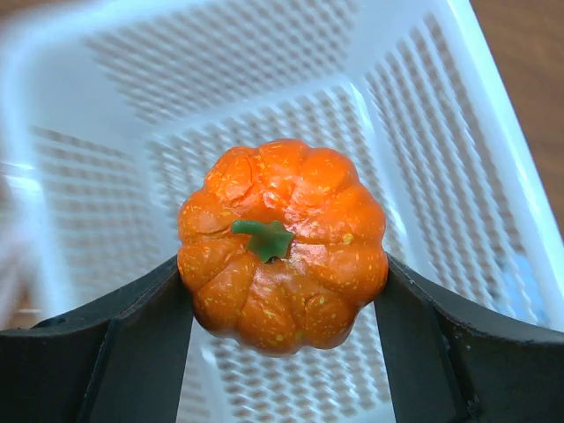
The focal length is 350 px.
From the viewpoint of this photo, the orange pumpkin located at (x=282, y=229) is 11.3 cm away.
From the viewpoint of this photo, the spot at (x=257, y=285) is 11.1 cm away.
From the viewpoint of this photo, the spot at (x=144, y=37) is 19.4 cm away.
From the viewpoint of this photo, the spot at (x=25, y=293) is 26.1 cm away.
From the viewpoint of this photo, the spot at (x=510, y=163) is 17.2 cm away.
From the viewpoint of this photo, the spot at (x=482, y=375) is 6.3 cm away.
